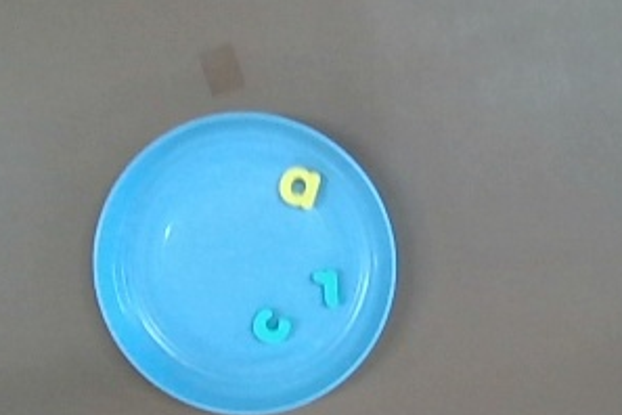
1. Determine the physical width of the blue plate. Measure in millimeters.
195 millimeters
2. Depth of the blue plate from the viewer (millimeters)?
546 millimeters
